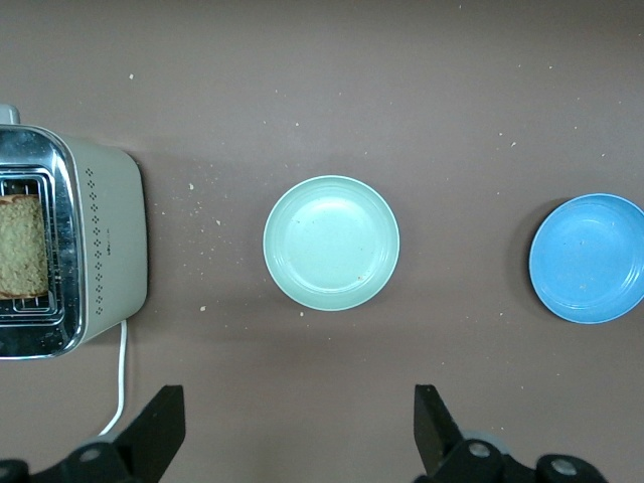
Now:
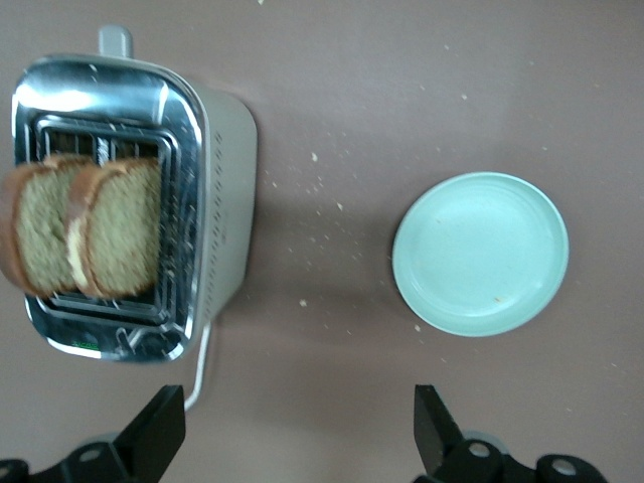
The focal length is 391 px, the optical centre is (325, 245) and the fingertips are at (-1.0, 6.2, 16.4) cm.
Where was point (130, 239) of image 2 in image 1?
[22, 254]
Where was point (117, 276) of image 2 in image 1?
[11, 281]
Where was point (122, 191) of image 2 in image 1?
[10, 216]
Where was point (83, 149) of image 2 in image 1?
out of view
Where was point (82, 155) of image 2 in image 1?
out of view
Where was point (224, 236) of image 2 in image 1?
[110, 249]
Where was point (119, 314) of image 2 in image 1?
[19, 316]
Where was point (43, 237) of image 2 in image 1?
out of view
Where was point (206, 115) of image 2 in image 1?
[73, 155]
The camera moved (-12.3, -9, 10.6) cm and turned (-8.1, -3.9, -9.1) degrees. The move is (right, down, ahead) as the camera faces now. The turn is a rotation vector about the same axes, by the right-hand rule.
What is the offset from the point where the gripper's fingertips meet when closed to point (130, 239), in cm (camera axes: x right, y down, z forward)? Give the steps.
In image 1: (22, 254)
Lens distortion: small
With the camera's turn undone = (22, 254) rotated by (8.1, 3.9, 9.1) degrees = (65, 155)
Disparity in y = 155 - 239 = -84 px
Pixels from centre = 155 - 245 = -90 px
Depth = (focal length * move down - pixels from centre * move ahead) / disparity = (391 * (-9) - (-90) * 10.6) / (-84) = (-3519 - (-954)) / (-84) = -2565 / (-84) = 30.5 cm
Right of the camera = (x - centre x) * depth / focal length = (130 - 325) * 30.5 / 391 = -15.2 cm
Down from the camera = (y - centre y) * depth / focal length = (239 - 245) * 30.5 / 391 = -0.5 cm
From the fingertips = (right, down, depth) - fingertips = (-15.2, -0.5, 30.5) - (-1.0, 6.2, 16.4) = (-14.2, -6.7, 14.1) cm
Between the fingers? no
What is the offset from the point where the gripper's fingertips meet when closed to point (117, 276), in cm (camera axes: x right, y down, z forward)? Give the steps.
In image 1: (11, 281)
Lens distortion: small
With the camera's turn undone = (11, 281) rotated by (8.1, 3.9, 9.1) degrees = (54, 180)
Disparity in y = 180 - 276 = -96 px
Pixels from centre = 180 - 245 = -65 px
Depth = (focal length * move down - pixels from centre * move ahead) / disparity = (391 * (-9) - (-65) * 10.6) / (-96) = (-3519 - (-689)) / (-96) = -2830 / (-96) = 29.5 cm
Right of the camera: about -15.9 cm
Down from the camera: about 2.3 cm
From the fingertips = (right, down, depth) - fingertips = (-15.9, 2.3, 29.5) - (-1.0, 6.2, 16.4) = (-14.9, -3.9, 13.1) cm
Between the fingers? no
